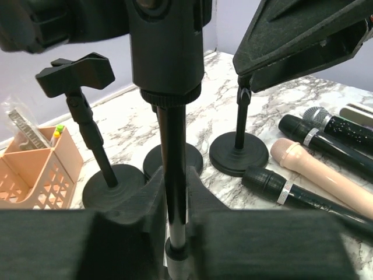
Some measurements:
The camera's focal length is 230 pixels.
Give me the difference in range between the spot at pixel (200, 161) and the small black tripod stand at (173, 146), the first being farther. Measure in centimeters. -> 32.9cm
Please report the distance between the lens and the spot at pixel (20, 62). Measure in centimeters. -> 49.4cm
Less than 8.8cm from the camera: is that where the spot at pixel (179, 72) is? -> yes
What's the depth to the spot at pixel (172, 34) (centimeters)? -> 6.2cm
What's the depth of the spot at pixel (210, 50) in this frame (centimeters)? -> 89.3cm
